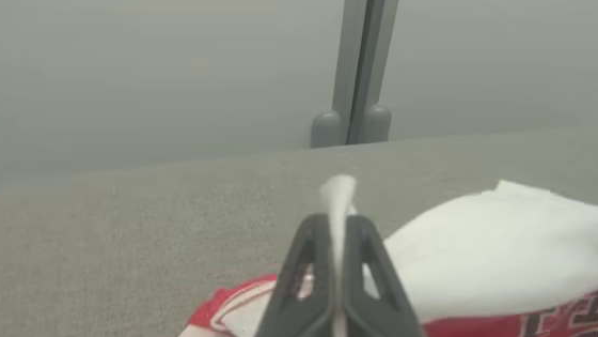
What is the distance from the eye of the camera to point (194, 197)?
33.1 centimetres

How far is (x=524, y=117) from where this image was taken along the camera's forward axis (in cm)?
76.8

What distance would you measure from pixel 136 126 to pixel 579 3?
0.595m

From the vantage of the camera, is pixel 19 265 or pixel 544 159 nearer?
pixel 19 265

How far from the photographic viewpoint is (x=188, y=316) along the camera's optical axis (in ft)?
0.819

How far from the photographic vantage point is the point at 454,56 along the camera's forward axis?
678 mm

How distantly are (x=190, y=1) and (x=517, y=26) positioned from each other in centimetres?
42.0

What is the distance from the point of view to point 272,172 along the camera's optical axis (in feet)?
1.176

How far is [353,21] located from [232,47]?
0.478 feet

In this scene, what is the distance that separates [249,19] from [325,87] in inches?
4.98

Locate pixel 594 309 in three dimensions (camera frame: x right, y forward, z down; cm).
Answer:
(15.0, 24.9, 7.1)

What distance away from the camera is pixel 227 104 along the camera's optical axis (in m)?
0.631

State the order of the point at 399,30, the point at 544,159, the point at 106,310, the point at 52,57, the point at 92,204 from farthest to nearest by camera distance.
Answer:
the point at 399,30
the point at 52,57
the point at 544,159
the point at 92,204
the point at 106,310

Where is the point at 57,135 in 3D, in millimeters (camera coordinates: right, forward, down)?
(-261, 594, -36)

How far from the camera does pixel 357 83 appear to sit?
0.675 m

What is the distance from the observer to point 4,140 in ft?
1.907

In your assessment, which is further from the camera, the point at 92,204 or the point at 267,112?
the point at 267,112

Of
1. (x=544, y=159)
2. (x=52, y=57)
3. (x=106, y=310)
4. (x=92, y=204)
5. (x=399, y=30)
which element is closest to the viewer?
(x=106, y=310)

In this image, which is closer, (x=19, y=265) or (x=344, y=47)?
(x=19, y=265)

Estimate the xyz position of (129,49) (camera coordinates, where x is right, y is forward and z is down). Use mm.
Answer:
(-174, 567, -124)

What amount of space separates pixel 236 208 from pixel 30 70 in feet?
1.132

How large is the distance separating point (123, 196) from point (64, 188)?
0.122 ft

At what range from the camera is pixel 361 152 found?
387 mm
